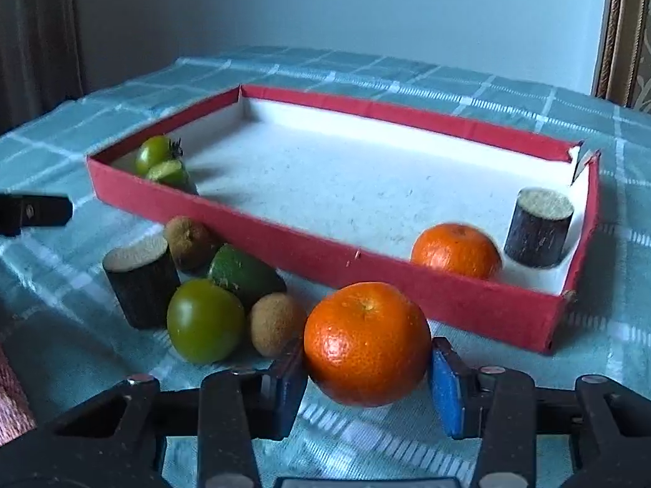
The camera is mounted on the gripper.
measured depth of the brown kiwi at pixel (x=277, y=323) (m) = 0.184
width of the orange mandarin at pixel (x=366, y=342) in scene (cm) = 3.6
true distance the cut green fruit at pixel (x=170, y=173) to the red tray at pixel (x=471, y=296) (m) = 0.190
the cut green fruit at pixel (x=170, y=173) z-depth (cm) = 26.6
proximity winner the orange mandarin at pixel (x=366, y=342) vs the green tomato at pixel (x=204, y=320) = orange mandarin
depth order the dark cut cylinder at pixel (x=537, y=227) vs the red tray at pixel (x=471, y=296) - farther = dark cut cylinder
